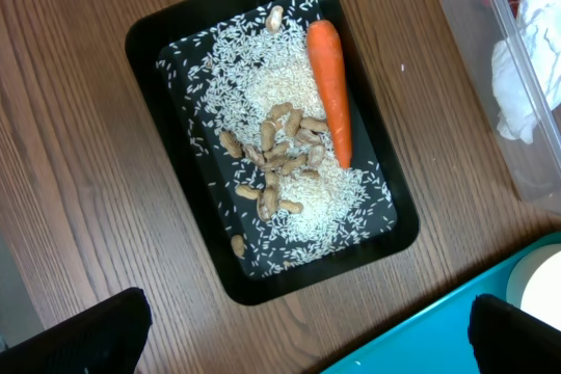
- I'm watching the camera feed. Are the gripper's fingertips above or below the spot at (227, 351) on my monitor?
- Above.
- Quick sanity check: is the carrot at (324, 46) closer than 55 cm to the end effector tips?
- Yes.
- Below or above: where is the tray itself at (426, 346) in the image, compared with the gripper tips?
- Below.
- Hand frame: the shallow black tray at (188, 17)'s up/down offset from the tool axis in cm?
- 8 cm up.
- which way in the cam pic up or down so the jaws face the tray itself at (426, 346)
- Down.
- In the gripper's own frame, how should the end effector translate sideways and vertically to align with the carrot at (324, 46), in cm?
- 1 cm right, 5 cm up.
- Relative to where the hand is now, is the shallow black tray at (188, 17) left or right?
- Left.
